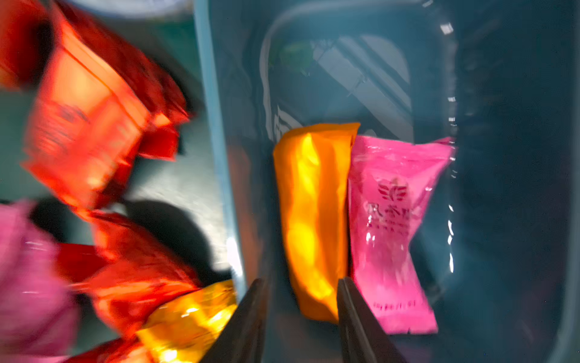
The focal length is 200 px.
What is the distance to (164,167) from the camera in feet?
0.525

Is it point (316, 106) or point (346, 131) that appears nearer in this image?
point (346, 131)

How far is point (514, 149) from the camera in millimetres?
127

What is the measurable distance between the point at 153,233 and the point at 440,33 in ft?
0.851

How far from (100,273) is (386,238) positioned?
0.568 ft

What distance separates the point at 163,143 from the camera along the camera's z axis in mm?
144

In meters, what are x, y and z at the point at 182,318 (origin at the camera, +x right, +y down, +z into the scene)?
(-0.075, 0.089, 0.139)

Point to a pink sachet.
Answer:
[392, 220]

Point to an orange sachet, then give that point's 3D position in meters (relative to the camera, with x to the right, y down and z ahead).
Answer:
[314, 204], at (0.013, 0.014, 0.121)

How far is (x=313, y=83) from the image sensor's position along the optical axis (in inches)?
5.85

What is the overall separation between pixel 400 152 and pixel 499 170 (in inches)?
2.83

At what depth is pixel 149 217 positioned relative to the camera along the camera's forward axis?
0.163 meters

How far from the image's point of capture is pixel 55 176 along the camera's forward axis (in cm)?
13.0

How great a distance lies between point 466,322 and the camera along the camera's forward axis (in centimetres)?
14.5

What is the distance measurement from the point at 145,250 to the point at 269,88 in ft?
0.440

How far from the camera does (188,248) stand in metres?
0.167

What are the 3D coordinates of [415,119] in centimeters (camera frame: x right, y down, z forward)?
(9.4, -4.2, 15.3)

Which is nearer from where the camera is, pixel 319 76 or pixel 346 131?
pixel 346 131
